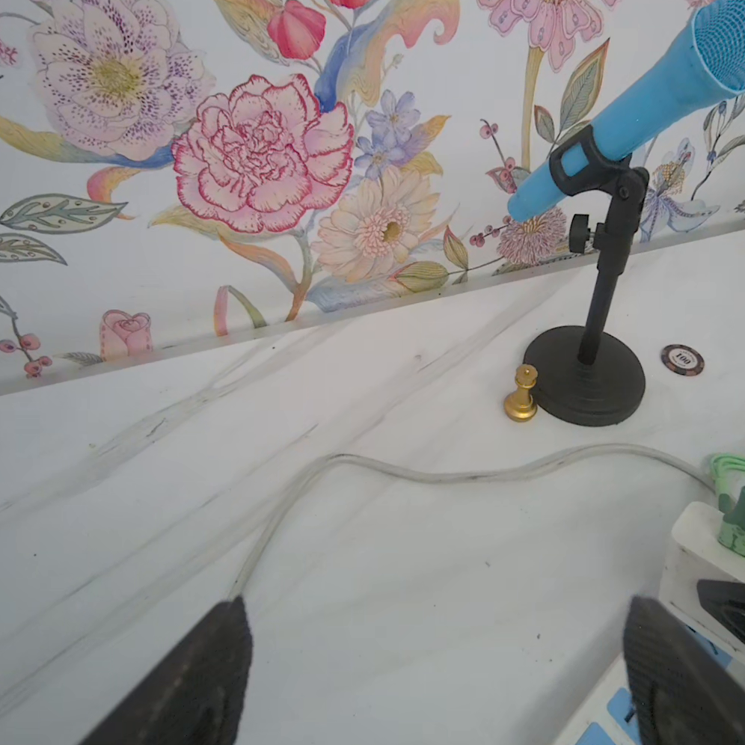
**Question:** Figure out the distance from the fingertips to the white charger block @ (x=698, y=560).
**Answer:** 20.8 cm in a straight line.

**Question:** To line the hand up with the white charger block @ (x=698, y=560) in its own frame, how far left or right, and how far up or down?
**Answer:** It's 12.9 cm to the right and 11.5 cm down in the gripper's frame.

